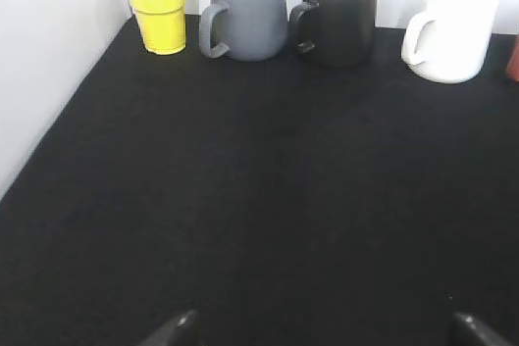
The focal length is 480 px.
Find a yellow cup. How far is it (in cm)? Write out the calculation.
Position in the image: (160, 24)
Edges: (139, 27), (185, 27)
Size in the image = 185 - 139 = 46 px
Real size ≈ 4.7 cm
Distance = focal length · real size / size in the image = 480 · 4.7 / 46 = 49.0 cm
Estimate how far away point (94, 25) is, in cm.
52.3
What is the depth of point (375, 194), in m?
0.376
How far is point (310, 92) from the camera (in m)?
0.478
